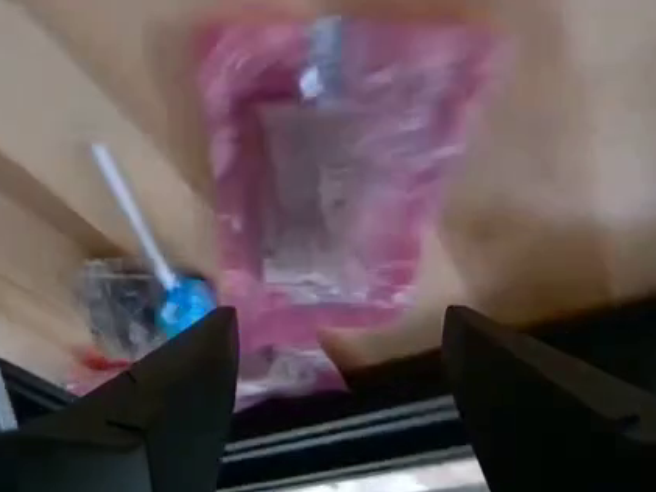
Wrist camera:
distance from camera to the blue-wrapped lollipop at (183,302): 16.7 centimetres
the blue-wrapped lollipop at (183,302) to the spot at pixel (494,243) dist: 10.2 centimetres
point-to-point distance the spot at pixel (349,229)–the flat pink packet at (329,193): 1.7 centimetres
